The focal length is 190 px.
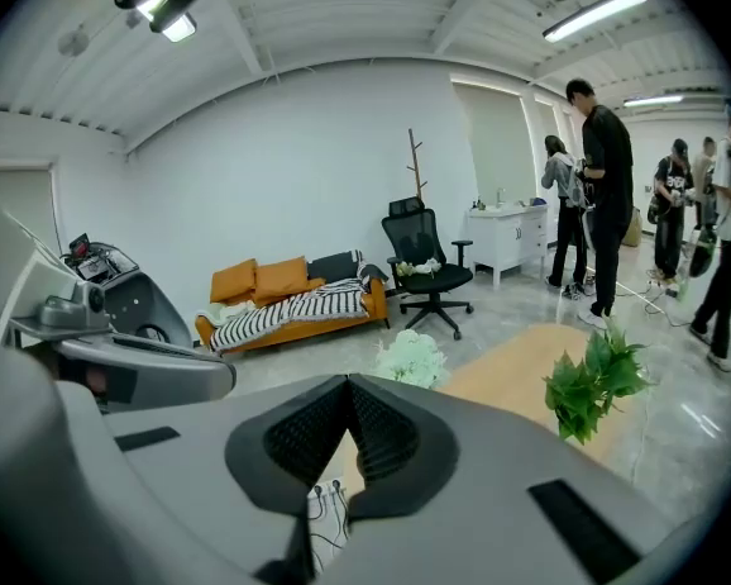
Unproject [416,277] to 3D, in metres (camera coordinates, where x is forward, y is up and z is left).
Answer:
(1.478, 0.112, -0.402)

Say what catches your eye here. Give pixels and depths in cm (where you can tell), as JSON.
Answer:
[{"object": "orange sofa", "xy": [290, 295], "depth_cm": 176.2}, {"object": "white flowers", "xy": [410, 358], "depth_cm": 30.9}, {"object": "office chair", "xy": [426, 264], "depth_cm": 155.5}, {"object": "sprig", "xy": [592, 385]}]

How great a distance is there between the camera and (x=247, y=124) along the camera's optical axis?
131.7cm

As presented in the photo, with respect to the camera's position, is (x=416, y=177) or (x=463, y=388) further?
(x=416, y=177)

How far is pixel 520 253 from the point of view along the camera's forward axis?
1848 millimetres

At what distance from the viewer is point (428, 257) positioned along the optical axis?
1698mm

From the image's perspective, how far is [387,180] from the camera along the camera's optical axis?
1.80 metres

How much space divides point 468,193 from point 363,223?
133.1 cm

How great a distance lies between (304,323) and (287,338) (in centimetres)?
20.8

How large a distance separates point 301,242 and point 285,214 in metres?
0.33

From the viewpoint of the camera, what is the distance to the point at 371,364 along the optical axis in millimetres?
1360

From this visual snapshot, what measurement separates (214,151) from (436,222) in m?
2.57

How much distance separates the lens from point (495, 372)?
0.56 m

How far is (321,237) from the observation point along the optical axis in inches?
74.28

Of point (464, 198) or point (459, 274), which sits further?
point (464, 198)

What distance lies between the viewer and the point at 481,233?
6.350 ft

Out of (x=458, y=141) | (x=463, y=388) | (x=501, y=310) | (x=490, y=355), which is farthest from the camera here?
(x=458, y=141)

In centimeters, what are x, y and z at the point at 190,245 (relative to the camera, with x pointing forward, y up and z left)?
(160.1, 51.2, 195.4)
